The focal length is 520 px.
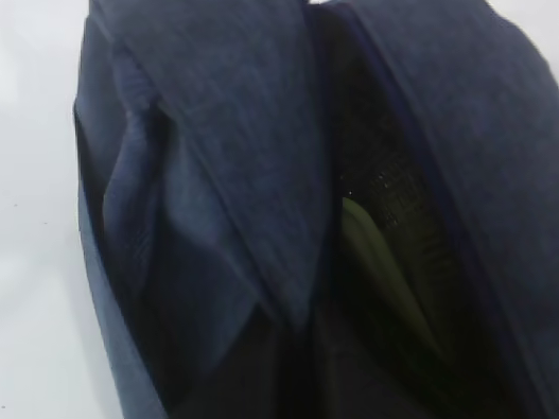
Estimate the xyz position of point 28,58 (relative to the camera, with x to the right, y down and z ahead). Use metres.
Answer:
(-0.159, -0.096, 0.333)

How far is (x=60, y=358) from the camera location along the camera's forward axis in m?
0.273

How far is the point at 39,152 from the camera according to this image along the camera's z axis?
1.024 feet

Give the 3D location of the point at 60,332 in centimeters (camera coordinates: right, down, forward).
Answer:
(-11.4, 6.4, 27.8)

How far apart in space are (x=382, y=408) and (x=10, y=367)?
246 mm

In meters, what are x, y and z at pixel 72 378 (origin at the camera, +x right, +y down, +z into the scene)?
(-0.105, 0.086, 0.272)

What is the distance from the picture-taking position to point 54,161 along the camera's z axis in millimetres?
313

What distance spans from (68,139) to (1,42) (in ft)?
0.258

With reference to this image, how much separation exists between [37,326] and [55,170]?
0.091m

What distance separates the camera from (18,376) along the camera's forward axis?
265 mm

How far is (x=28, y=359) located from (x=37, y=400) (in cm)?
2.1

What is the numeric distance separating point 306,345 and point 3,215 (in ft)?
0.821

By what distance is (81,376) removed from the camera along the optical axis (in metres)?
0.273

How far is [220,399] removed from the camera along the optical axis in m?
0.078

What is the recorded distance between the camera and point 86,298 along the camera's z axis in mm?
288

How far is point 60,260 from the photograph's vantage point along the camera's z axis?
0.292m

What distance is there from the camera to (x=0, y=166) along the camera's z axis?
0.990 ft
